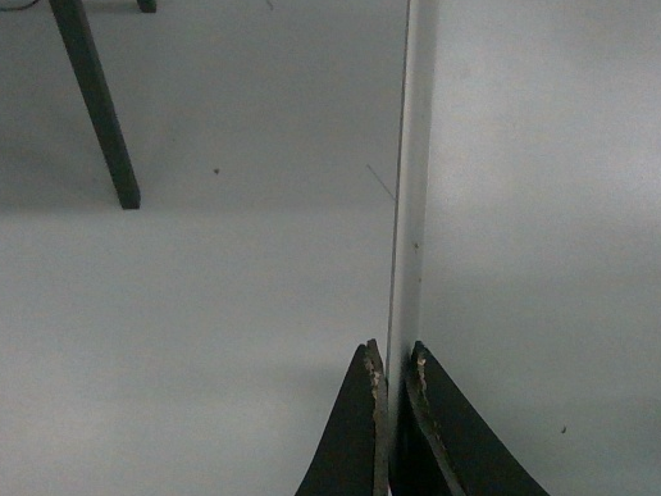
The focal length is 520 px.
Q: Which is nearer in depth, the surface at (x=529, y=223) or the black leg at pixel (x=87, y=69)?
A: the surface at (x=529, y=223)
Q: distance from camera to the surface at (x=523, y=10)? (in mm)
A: 113 mm
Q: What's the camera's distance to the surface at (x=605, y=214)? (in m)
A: 0.110 m
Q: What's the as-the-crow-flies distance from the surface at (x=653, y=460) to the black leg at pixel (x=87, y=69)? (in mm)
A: 902 mm
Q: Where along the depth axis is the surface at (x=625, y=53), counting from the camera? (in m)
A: 0.114 m
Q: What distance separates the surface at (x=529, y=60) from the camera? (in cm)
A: 11.3 cm
